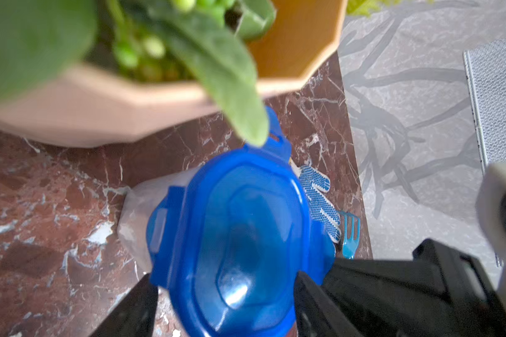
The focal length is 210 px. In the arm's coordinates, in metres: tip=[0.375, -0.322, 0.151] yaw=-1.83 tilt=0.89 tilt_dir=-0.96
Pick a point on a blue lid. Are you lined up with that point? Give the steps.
Blue lid: pixel (237, 237)
Where the gripper would land if lowered straight down: (224, 283)
Offset right in the picture ≈ 0.002 m
Offset up in the picture ≈ 0.019 m
Picture right, in the arm's axes = (cos(yaw), sin(yaw)) = (cos(-1.83), sin(-1.83)) = (-0.256, -0.967)
Picture up, in the arm's axes = (-sin(yaw), cos(yaw)) = (0.967, -0.256)
Move = offset right × picture right + offset up × picture up = 0.002 × (-0.256, -0.967) + 0.019 × (0.967, -0.256) = (0.018, -0.007) m
Goal = tip + move = (0.375, -0.322) + (0.018, -0.007) = (0.393, -0.329) m
Length of the move = √(0.018² + (-0.007)²) = 0.019 m
Lined up (within 0.02 m)? 0.019 < 0.02, so yes
